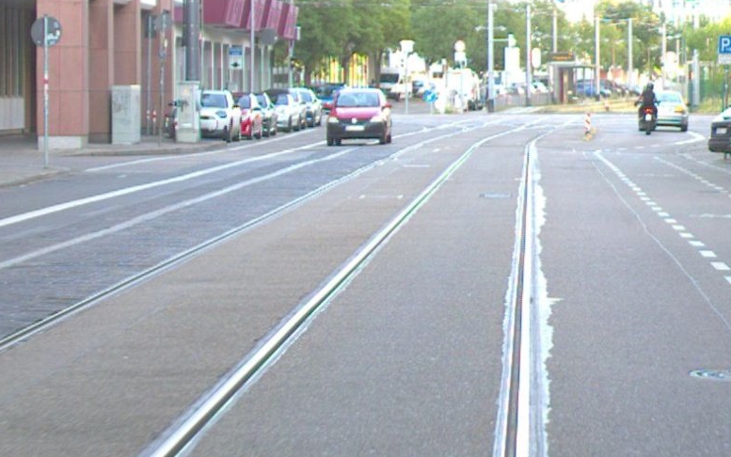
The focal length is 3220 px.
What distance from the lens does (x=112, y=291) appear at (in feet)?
78.1

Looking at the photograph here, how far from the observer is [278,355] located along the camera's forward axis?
18157 mm

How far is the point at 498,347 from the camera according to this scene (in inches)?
732

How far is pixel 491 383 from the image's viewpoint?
16.3 metres
